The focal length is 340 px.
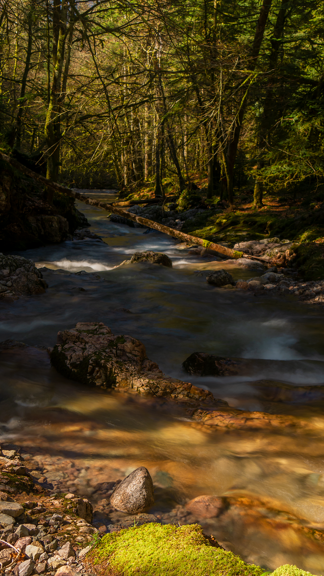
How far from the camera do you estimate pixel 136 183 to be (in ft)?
27.8

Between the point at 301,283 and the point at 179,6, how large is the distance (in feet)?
20.8

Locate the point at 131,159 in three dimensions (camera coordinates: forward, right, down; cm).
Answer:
(1064, -94, -398)

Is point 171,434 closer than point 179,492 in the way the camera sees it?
No

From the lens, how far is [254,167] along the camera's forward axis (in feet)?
69.9

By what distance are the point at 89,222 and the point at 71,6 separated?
15412 mm

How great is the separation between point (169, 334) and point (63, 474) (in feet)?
12.4

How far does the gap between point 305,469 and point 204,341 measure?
3312mm

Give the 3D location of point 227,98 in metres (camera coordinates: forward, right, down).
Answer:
(6.91, 1.31, -3.82)

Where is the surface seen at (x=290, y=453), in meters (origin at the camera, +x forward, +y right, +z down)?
(2.67, 1.00, 1.29)

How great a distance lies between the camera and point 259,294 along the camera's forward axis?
8367mm

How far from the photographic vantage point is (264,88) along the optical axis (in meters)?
9.30

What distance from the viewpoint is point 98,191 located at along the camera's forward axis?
125ft

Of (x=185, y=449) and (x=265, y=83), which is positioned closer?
(x=185, y=449)

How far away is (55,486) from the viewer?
6.60ft

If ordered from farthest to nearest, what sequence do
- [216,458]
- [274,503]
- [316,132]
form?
[316,132], [216,458], [274,503]

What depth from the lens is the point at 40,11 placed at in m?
5.90

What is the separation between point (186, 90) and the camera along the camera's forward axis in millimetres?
6367

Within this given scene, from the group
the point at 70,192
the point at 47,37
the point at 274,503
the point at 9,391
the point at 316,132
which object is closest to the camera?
the point at 274,503

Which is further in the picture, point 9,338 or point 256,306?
point 256,306

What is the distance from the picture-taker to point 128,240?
16.1 m

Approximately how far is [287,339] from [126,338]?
10.6 ft

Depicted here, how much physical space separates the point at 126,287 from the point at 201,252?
5.34 meters
